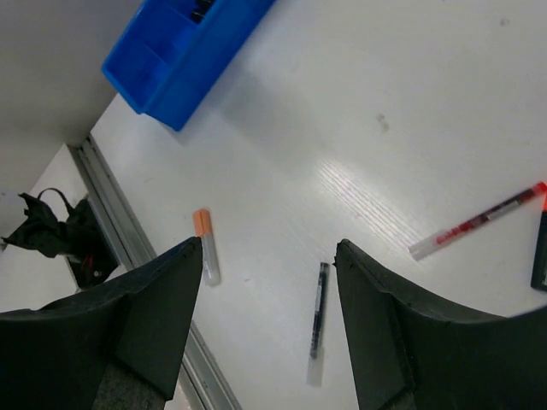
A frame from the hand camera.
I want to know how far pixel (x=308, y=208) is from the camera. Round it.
The depth of pixel (x=308, y=208) is 0.44 metres.
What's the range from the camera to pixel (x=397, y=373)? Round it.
Seen from the camera, pixel (x=397, y=373) lies at a depth of 0.07 metres.
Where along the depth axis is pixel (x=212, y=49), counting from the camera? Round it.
Along the camera's viewing axis, pixel (x=212, y=49) is 0.55 metres out.
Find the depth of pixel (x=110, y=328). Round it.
Pixel (x=110, y=328) is at a depth of 0.07 metres.
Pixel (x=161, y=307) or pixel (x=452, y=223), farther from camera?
Of pixel (x=161, y=307) and pixel (x=452, y=223), the more remote from the camera is pixel (x=452, y=223).
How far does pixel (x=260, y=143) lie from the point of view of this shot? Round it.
Relative to the camera, pixel (x=260, y=143) sits at a depth of 0.51 metres.
